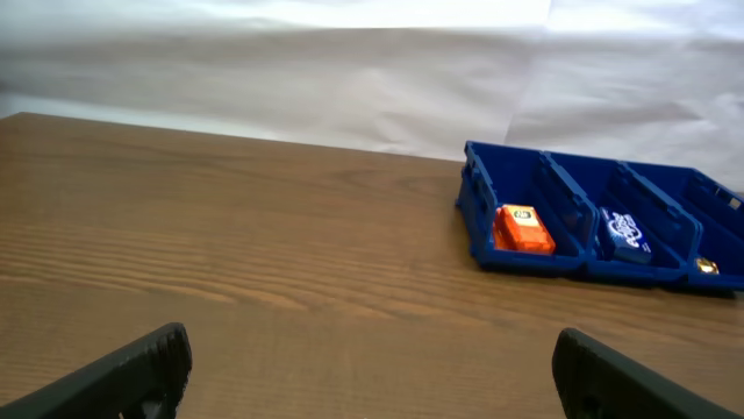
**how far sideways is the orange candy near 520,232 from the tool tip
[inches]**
right: 5.4in

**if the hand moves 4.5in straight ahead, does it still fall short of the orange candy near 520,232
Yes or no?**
yes

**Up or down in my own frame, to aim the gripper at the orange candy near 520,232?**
down

